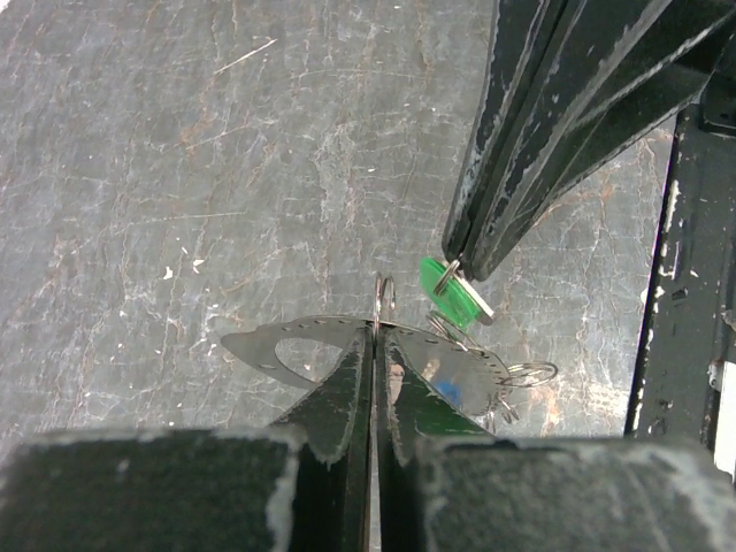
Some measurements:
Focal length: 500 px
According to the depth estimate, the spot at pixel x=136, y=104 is 48 cm from the camera.
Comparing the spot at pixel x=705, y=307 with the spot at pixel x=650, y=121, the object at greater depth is the spot at pixel x=705, y=307.
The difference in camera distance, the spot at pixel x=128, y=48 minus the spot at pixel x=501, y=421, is 19 cm.
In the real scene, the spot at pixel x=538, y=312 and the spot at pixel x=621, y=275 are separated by 7 cm, point to point.
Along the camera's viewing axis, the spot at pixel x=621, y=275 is 35 cm out.
